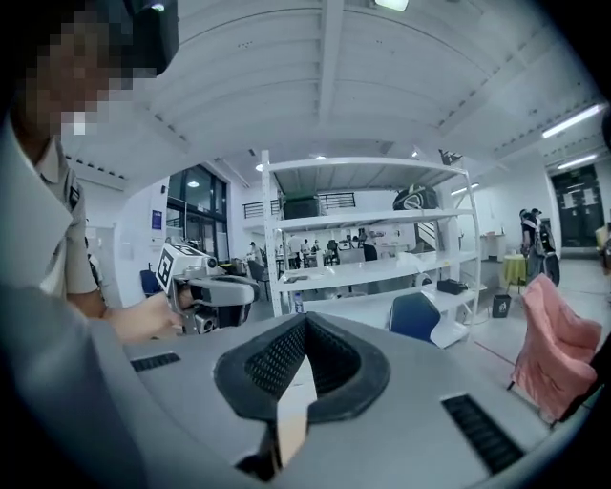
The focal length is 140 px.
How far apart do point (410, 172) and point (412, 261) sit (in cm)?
82.5

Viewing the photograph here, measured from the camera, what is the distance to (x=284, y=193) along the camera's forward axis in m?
1.510

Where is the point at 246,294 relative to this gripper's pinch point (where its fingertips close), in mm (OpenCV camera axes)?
(-74, 16, 72)

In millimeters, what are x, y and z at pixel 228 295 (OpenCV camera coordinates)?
(-106, 71, 174)

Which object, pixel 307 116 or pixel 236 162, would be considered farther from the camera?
pixel 236 162

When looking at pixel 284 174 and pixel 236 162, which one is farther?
pixel 236 162

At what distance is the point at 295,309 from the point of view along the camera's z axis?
1.191 metres

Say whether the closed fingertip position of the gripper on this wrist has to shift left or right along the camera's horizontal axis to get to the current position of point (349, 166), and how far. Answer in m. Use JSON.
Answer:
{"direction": "right", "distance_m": 0.352}

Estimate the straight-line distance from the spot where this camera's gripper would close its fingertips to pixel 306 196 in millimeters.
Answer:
1040

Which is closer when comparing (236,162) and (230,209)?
(236,162)

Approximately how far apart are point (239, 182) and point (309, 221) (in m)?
7.505

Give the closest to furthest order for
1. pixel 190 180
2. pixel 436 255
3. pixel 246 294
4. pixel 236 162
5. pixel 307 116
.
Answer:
pixel 246 294, pixel 436 255, pixel 307 116, pixel 190 180, pixel 236 162

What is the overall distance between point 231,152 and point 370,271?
2141 mm

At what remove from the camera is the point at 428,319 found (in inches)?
32.67

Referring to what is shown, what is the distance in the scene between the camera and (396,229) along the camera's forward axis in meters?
3.825

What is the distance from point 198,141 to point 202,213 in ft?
12.813

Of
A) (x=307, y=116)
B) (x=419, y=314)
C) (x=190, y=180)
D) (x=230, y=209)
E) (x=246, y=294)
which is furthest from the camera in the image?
(x=230, y=209)

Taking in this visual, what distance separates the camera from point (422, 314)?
84.9cm

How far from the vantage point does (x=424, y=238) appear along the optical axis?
4.512 meters

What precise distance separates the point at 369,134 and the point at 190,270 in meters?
2.280

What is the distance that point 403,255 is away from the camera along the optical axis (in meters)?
1.064

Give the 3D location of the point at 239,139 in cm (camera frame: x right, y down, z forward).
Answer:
(-89.9, -136.4, 155.7)

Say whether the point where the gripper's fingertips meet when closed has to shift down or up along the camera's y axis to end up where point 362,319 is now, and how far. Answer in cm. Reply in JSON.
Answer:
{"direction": "down", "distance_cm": 58.4}

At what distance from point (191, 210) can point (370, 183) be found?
5.298 m

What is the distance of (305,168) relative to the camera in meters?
1.033

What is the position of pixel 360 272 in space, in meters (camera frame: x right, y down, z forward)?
(0.411, 0.230, 1.062)

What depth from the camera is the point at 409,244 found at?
134.87 inches
